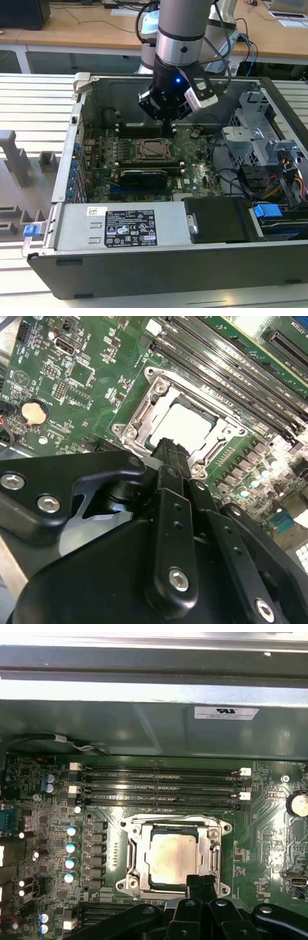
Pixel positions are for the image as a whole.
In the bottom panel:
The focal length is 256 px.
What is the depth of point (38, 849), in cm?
23.2
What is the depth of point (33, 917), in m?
0.228
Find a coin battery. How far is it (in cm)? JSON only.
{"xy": [299, 803], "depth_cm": 22.6}
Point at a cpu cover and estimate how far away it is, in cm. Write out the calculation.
Pixel: (172, 822)
Edge pixels: (127, 856), (221, 859)
Apparent size = sqrt((221 - 127)^2 + (859 - 856)^2) = 94 px
Actual size: about 8.3 cm
Distance = focal length * actual size / apparent size = 256 * 8.3 / 94 = 22.6 cm
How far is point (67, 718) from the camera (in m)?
0.149
